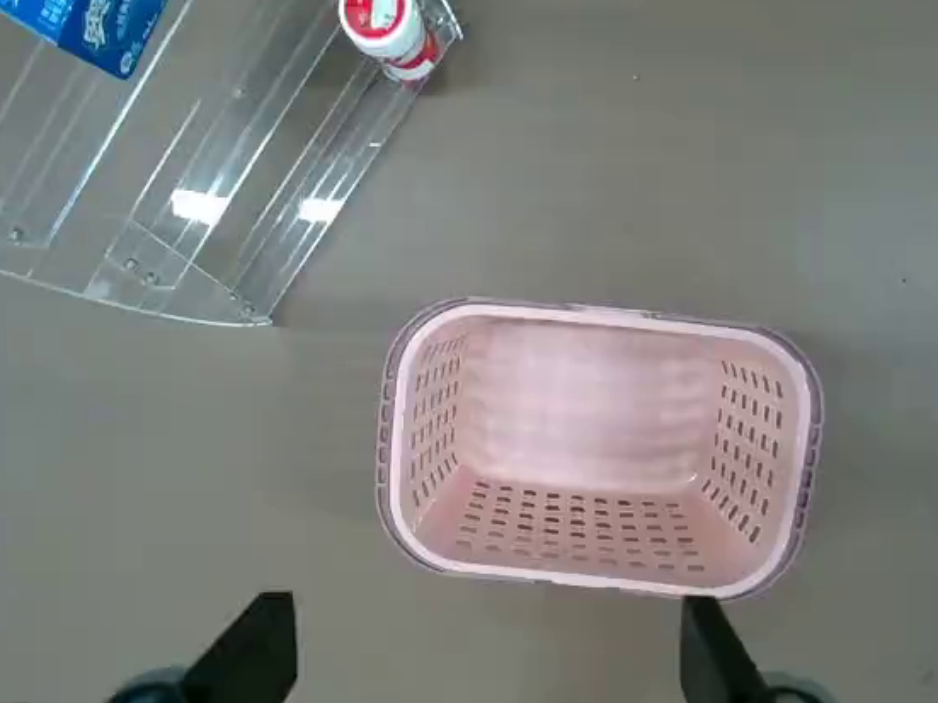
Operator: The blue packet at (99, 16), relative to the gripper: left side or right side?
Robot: left
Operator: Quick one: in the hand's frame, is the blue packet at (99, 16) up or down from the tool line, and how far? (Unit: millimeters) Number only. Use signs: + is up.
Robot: +227
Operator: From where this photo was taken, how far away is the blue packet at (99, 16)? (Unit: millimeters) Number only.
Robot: 357
